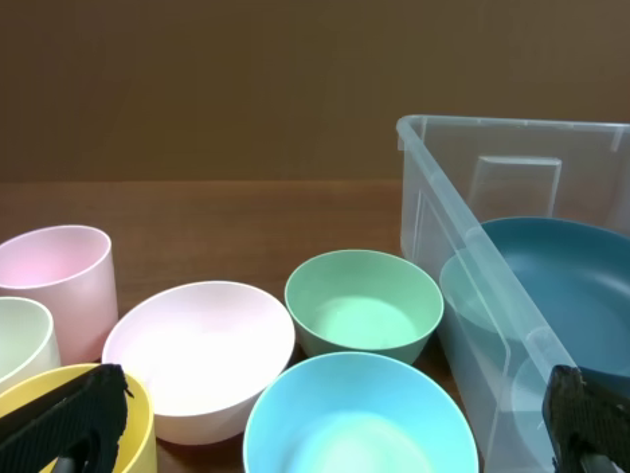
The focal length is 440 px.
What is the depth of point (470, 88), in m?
0.587
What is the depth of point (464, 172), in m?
0.463
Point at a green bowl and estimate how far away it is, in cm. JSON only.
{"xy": [366, 304], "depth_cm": 38.3}
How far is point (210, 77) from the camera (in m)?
0.537
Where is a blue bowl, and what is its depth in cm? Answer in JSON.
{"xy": [353, 414], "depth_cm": 27.8}
